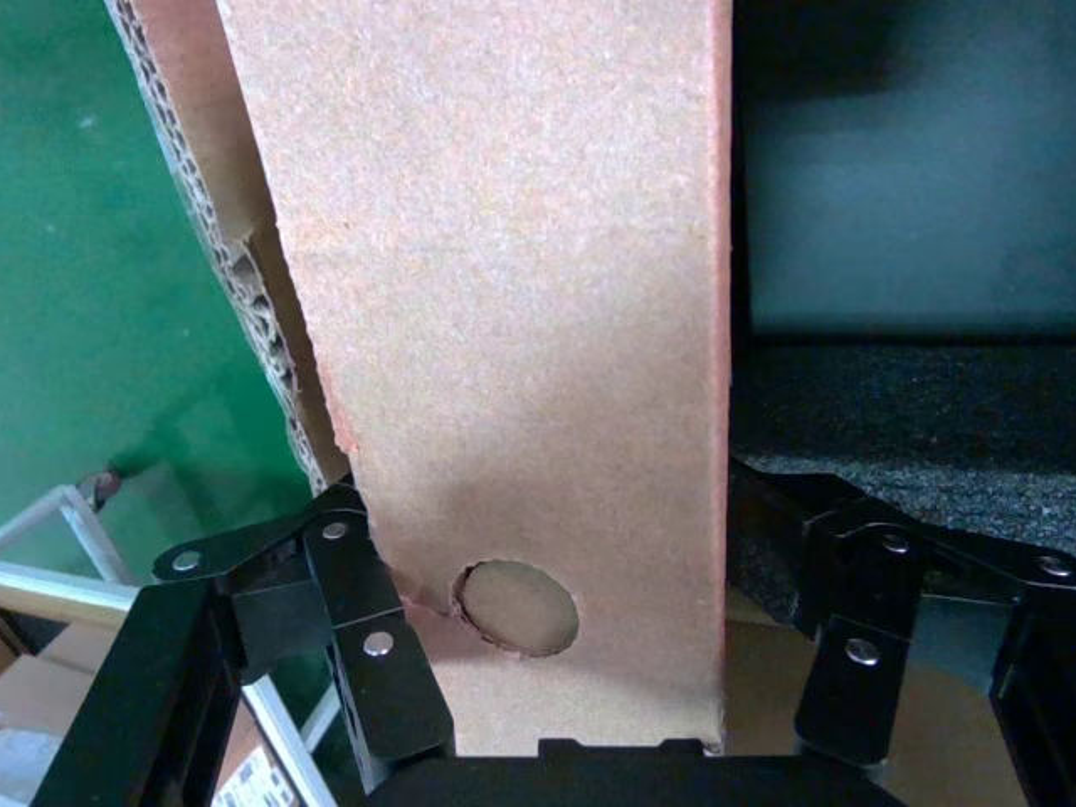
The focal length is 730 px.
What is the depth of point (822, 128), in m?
0.298
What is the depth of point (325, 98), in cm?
9.5
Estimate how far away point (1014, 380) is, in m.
0.304
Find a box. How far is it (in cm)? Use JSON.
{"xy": [31, 701], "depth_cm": 112.1}
